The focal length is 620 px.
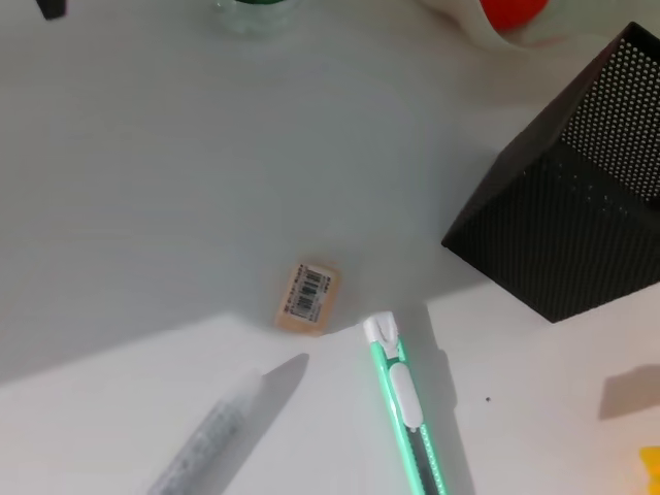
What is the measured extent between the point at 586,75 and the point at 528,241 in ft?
0.23

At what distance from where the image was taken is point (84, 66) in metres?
0.31

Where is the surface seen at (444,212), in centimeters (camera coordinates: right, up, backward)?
(5.7, 1.9, -32.7)

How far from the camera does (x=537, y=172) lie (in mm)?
235

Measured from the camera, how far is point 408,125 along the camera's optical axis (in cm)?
34.2

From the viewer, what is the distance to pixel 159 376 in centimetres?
26.5

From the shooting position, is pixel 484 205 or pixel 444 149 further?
pixel 444 149

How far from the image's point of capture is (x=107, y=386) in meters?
0.26

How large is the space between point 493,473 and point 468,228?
112mm

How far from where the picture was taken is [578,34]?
38.3cm

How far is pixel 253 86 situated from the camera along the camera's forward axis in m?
0.33

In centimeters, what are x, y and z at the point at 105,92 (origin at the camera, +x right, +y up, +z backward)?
(-11.3, 7.7, -30.8)

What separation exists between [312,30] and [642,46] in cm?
17.3

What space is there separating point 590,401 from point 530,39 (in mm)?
211

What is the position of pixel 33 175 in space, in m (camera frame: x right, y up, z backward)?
(-0.137, 0.033, -0.285)

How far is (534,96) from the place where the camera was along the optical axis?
0.37 metres

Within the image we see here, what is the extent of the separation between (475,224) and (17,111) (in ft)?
0.72

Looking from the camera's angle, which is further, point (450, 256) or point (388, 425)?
point (450, 256)

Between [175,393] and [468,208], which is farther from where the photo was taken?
[468,208]

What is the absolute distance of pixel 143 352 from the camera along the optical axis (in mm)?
267

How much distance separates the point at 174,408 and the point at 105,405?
2.7cm
